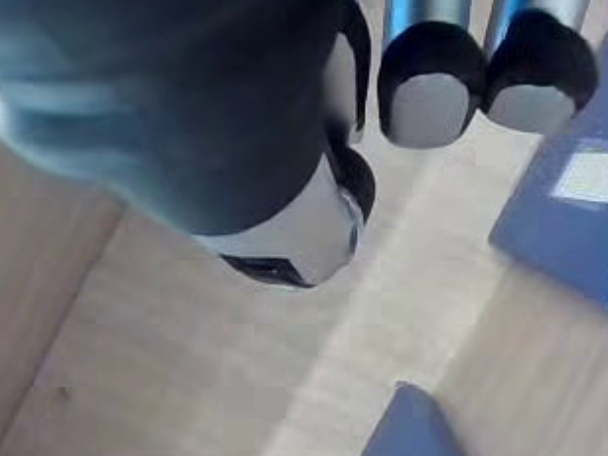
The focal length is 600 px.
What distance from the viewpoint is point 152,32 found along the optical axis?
0.057 metres

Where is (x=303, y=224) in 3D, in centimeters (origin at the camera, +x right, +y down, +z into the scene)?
(0.0, -0.1, 9.3)

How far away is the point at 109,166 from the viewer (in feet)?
0.252

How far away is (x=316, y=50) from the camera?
2.85 inches

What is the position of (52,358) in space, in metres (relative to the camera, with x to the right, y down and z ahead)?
(-0.213, 0.110, 0.522)

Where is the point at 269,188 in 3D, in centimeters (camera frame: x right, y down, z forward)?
(-0.5, -0.6, 8.3)

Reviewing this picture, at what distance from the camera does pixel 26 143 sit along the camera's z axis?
7.5 cm

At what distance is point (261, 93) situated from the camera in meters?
0.070

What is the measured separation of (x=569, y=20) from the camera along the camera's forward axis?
13.1 centimetres

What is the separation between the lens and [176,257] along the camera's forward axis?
1.717 ft

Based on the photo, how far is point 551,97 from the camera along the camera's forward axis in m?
0.120

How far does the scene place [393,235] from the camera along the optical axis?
0.549 meters

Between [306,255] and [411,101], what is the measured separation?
1.58 inches
